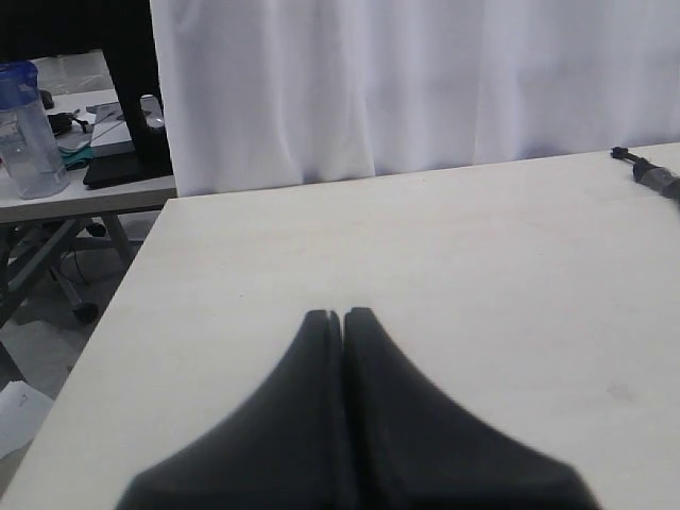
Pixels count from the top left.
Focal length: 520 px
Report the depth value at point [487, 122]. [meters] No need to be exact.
It's 0.64 m away.
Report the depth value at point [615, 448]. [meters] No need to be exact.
It's 0.31 m away.
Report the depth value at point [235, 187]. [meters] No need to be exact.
It's 0.67 m away.
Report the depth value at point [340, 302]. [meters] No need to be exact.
It's 0.46 m away.
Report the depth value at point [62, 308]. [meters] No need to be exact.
It's 1.79 m away.
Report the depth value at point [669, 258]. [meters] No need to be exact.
It's 0.46 m away.
